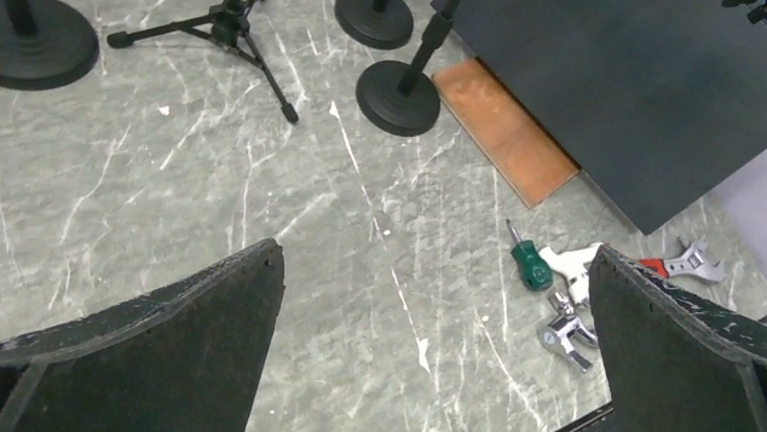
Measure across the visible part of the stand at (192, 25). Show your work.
True size ~ 14.5 cm
Edge pixels: (109, 44), (248, 14)
Size in pixels = sqrt((248 - 109)**2 + (44 - 14)**2) = 142 px
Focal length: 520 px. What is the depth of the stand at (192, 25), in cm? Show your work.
Depth = focal length * true size / size in pixels = 520 * 14.5 / 142 = 53.1 cm
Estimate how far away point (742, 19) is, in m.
0.59
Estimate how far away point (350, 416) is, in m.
0.47
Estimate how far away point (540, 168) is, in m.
0.70
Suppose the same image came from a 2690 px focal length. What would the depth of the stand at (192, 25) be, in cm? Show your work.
Depth = focal length * true size / size in pixels = 2690 * 14.5 / 142 = 274.7 cm
